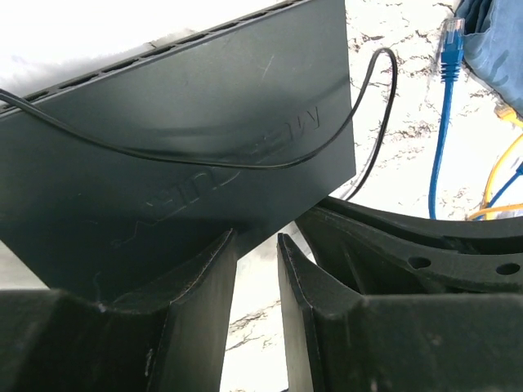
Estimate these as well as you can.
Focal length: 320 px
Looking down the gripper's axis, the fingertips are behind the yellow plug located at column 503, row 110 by 22.6 centimeters.
